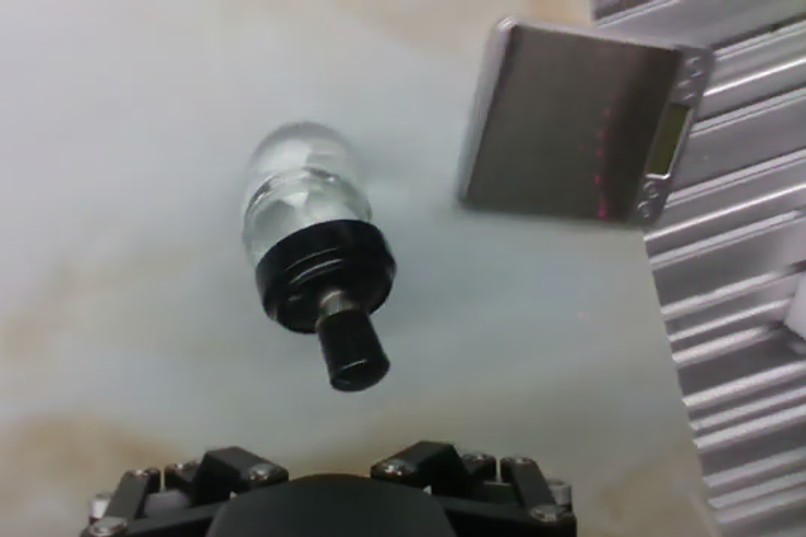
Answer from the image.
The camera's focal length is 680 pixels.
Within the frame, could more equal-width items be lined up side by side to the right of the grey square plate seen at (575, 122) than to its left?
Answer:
no
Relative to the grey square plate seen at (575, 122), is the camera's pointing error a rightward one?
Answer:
no
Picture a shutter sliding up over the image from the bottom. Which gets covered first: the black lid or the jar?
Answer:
the black lid
